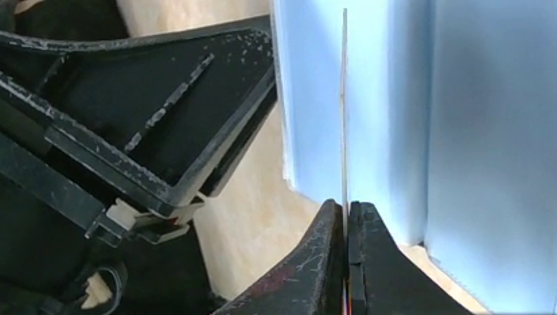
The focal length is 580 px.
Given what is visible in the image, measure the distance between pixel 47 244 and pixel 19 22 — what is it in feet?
1.407

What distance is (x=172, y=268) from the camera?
58.6 centimetres

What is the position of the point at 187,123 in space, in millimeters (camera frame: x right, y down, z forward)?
(-32, -13, 217)

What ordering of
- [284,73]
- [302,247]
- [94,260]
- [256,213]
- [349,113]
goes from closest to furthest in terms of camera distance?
[302,247] < [349,113] < [284,73] < [94,260] < [256,213]

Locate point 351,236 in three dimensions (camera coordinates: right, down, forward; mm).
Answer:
(15, 16, 117)

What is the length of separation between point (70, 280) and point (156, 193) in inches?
2.44

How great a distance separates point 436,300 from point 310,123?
12.9 centimetres

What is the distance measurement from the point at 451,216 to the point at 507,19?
0.219 feet

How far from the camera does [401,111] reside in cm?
17.0

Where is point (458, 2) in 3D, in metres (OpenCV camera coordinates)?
(0.046, -0.040, 0.143)

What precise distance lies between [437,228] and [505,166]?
4.4 centimetres

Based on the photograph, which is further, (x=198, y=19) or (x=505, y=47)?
(x=198, y=19)

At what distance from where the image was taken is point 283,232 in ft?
1.174

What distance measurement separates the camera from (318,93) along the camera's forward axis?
0.198 m

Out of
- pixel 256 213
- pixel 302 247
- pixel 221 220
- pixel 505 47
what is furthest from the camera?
pixel 221 220

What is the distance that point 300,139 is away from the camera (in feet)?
0.703

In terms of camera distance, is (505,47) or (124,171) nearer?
(505,47)

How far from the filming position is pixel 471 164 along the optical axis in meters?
0.157

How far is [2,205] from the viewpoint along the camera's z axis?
219 millimetres

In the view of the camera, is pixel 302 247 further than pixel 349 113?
No

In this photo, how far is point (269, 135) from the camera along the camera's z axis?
33.1cm

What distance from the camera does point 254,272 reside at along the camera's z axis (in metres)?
0.439

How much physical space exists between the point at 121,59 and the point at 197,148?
4.3 cm
